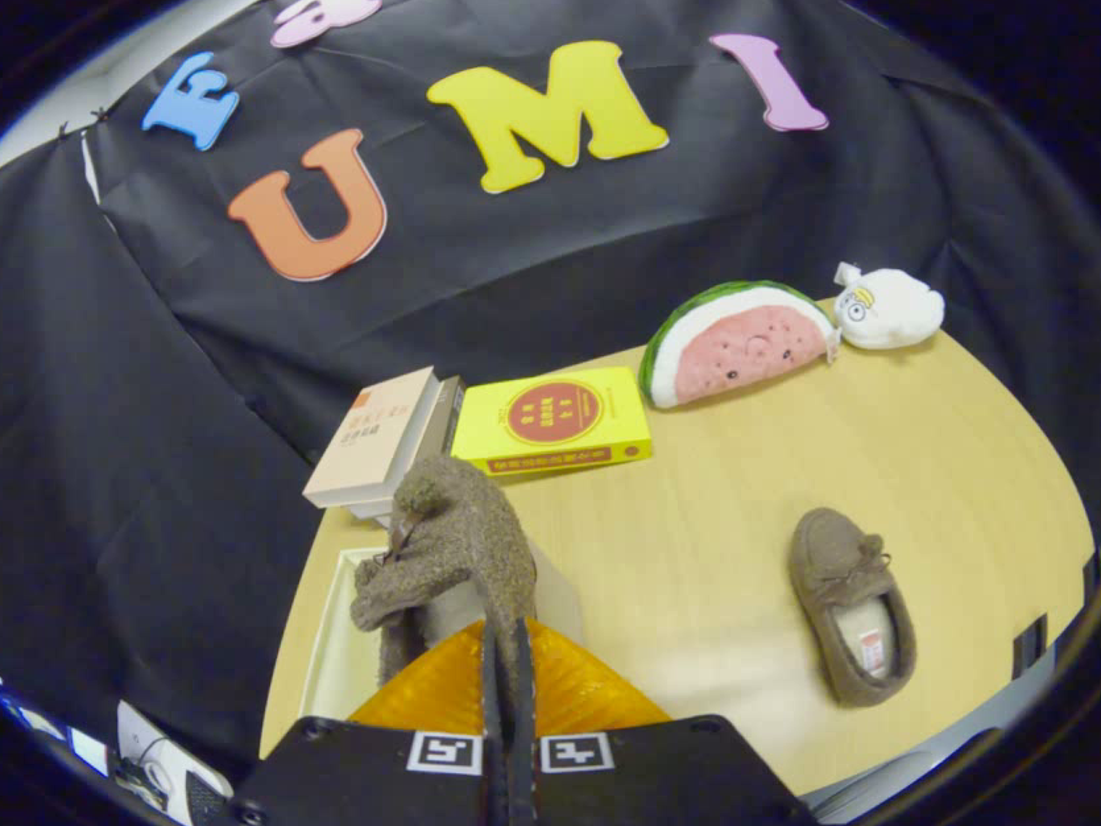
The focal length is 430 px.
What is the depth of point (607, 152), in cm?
57.4
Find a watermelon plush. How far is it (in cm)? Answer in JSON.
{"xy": [752, 329], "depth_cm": 49.0}
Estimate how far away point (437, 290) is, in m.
0.778
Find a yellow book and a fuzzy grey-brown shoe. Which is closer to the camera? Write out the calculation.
Yellow book: pixel (558, 421), depth ~ 57.2 cm
Fuzzy grey-brown shoe: pixel (840, 562), depth ~ 26.8 cm
Compare the depths: 26.8 < 57.2
Closer to the camera: fuzzy grey-brown shoe
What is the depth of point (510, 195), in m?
0.649
